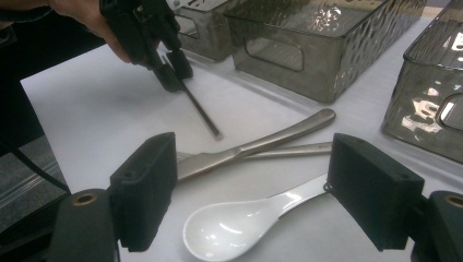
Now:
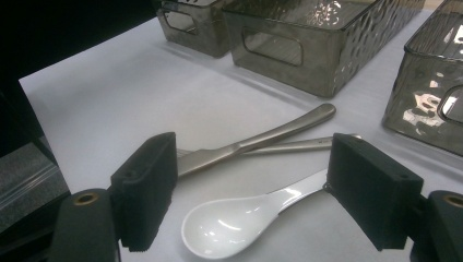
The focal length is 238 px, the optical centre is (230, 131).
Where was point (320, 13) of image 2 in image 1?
[320, 19]
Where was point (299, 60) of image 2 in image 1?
[300, 65]
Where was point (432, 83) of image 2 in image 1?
[431, 91]
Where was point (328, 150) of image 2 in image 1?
[328, 154]
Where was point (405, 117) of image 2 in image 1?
[404, 123]
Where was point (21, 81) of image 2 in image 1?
[22, 82]
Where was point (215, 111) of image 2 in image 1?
[216, 115]
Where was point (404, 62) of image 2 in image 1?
[403, 70]
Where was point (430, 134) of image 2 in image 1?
[429, 141]
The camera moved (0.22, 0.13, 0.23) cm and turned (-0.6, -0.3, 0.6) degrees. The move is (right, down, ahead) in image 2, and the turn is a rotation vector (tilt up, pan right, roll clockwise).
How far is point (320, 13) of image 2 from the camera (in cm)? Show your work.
Match in image 1: (320, 19)
Lens distortion: small
With the camera's turn undone = (320, 19) rotated by (0.6, 0.3, -0.6) degrees = (321, 15)
Parallax in y = 15 − 13 = 2 px, too small to triangulate
Depth ≈ 39.5 cm
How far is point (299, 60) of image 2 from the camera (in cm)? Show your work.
Match in image 1: (300, 65)
Lens distortion: small
With the camera's turn undone = (300, 65) rotated by (0.6, 0.3, -0.6) degrees = (301, 61)
Parallax in x = 301 − 299 = 2 px, too small to triangulate
Depth ≈ 24.3 cm
